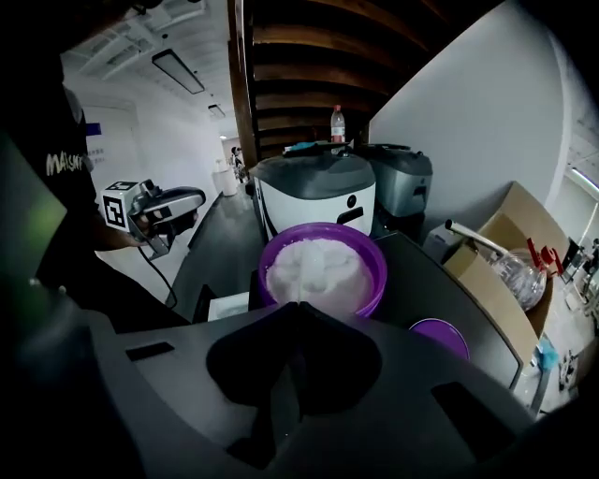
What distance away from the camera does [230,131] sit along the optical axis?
3.54m

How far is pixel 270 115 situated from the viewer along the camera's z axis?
1119 mm

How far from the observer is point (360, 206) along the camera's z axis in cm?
57.2

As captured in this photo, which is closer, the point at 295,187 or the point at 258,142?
the point at 295,187

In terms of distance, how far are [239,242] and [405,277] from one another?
1911 mm

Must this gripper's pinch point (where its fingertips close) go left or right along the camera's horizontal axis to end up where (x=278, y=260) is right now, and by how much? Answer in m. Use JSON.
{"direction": "left", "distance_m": 0.025}

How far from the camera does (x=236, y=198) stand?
3.40m

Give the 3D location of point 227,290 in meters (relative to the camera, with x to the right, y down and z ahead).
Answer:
(-0.694, 0.551, 1.252)

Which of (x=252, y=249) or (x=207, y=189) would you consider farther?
(x=207, y=189)

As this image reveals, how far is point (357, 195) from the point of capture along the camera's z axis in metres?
0.53

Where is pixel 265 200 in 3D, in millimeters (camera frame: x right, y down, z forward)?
(-151, -154, 622)

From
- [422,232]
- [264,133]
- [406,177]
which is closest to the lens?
[406,177]

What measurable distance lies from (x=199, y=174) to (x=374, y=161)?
313.7 cm

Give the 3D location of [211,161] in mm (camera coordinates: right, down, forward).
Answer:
(-2227, -1864, 3031)

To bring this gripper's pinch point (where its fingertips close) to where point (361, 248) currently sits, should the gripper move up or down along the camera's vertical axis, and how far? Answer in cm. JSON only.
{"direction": "up", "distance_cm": 3.1}

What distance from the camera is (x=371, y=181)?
0.56m

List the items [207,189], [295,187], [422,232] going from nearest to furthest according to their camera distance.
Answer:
1. [295,187]
2. [422,232]
3. [207,189]

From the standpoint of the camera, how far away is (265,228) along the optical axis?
30.43 inches

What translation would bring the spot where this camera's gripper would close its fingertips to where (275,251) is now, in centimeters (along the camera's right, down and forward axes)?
(-3.0, -2.6, 11.6)

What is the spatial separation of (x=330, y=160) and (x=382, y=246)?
33.7 cm

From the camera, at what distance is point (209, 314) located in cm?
31.2

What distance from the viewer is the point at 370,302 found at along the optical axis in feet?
0.43

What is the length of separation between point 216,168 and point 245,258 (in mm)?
3233

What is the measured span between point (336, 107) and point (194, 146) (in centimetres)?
306.4

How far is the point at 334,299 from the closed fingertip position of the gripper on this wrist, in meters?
0.08

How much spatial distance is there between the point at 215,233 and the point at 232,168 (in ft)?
8.41

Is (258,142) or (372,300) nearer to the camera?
(372,300)
